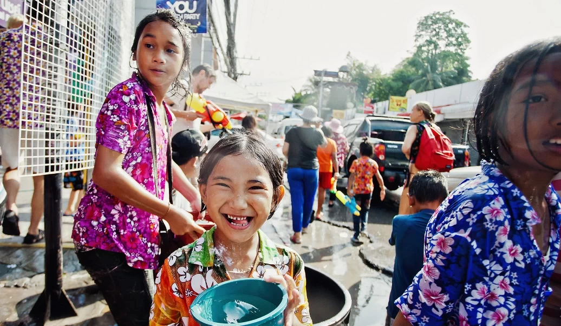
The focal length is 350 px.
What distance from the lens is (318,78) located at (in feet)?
225

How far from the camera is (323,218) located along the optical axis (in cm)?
632

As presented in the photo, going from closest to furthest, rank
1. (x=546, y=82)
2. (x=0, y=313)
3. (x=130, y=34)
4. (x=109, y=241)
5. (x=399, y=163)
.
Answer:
(x=546, y=82) → (x=109, y=241) → (x=0, y=313) → (x=130, y=34) → (x=399, y=163)

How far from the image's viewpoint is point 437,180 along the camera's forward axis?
8.35 feet

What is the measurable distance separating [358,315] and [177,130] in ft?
8.70

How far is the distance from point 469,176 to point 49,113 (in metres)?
4.21

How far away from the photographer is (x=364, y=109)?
35656 millimetres

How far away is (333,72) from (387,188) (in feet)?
190

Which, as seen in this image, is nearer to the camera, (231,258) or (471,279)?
(471,279)

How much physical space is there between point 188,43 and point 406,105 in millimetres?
29966

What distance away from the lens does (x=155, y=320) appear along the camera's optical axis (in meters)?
1.17

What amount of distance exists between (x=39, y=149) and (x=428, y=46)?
51575 millimetres

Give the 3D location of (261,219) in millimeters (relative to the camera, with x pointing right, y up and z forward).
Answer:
(-65, -194, 1229)

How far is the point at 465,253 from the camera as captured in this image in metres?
0.98

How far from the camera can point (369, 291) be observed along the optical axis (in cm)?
365

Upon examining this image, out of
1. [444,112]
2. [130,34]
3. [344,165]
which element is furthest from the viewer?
[444,112]

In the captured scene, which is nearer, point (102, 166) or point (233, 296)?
point (233, 296)

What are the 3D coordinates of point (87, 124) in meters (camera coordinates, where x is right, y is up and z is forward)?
(-1.25, 0.25, 2.29)

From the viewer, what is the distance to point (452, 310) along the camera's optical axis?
1.04 meters

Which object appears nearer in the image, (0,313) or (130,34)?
(0,313)

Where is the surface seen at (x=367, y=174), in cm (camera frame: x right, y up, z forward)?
(129, -17, 524)

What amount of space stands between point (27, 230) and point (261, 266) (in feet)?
12.4

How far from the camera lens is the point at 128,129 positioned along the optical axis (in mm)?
1459
